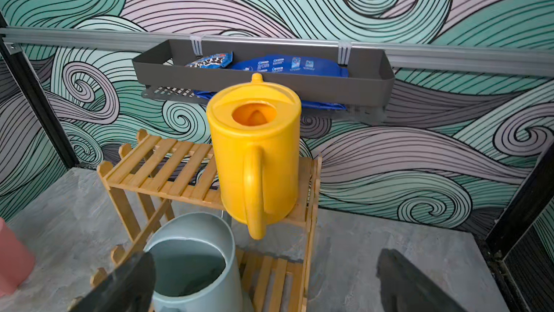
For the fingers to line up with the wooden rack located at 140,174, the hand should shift 7 in left.
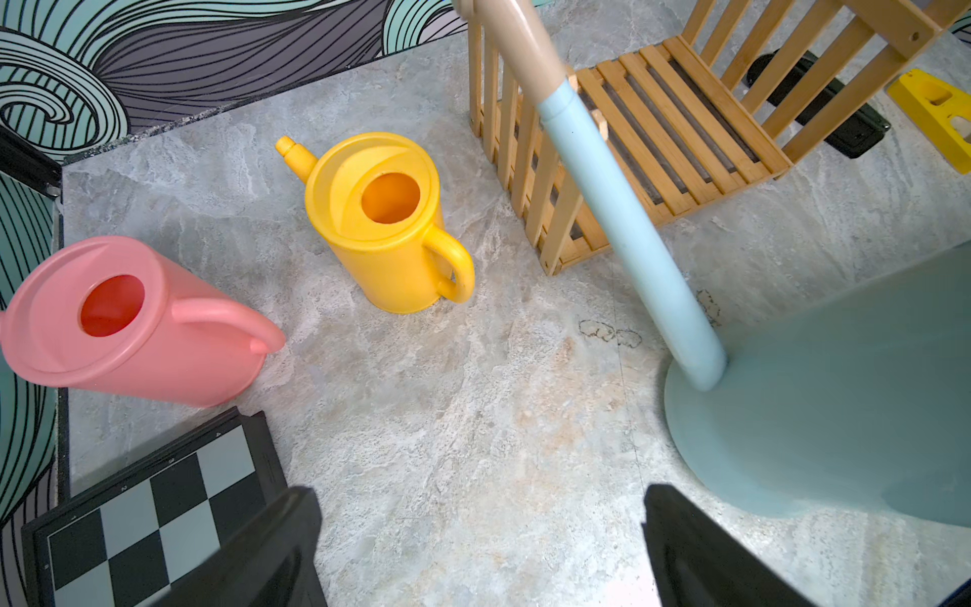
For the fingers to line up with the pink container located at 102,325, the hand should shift 10 in left.
